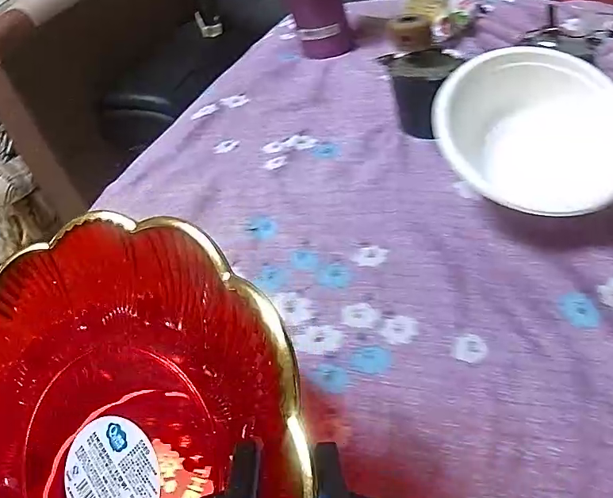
- Find the depth of the table at pixel (544, 402).
[1] 38.6 cm
[2] 11.0 cm
[3] 20.6 cm
- [3] 20.6 cm
- Say whether the surface at (529, 4) is located less than 40 cm from the camera that shot this.
[1] No
[2] Yes
- [1] No
- depth check: the round white barcode sticker at pixel (113, 481) beyond the white bowl at pixel (538, 139)?
[1] No
[2] Yes
- [1] No
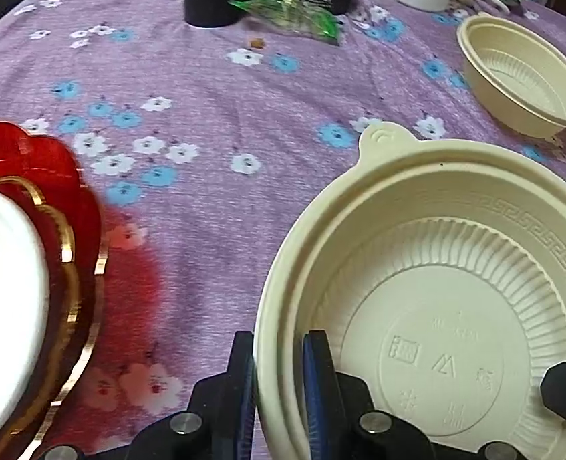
- Find the depth of the surface at (43, 131).
[1] 53.0 cm
[2] 111.5 cm
[3] 25.2 cm
[4] 12.0 cm
- [3] 25.2 cm
- Say whether the large cream bowl at pixel (452, 293) is located less than 6.3 cm from the camera that shot this.
[1] No
[2] Yes
- [1] No
